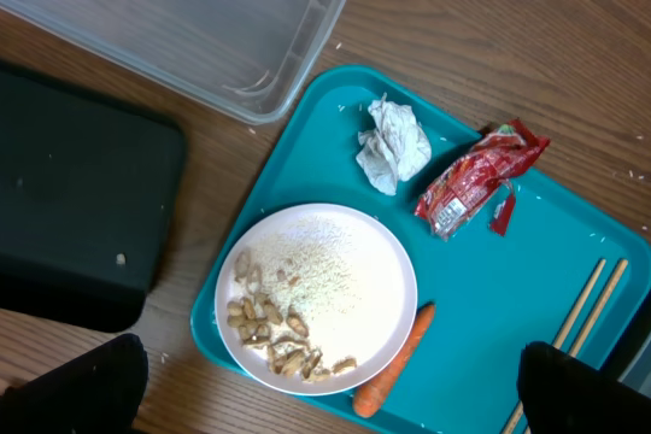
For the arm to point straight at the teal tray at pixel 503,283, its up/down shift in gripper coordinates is 165 millimetres down.
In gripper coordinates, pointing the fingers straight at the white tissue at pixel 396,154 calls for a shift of 52 millimetres right and 24 millimetres down.
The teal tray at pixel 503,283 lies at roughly 402 millimetres from the camera.
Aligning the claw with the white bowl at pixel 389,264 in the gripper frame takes 53 millimetres right and 131 millimetres down.
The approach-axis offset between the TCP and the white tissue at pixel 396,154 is 246 millimetres.
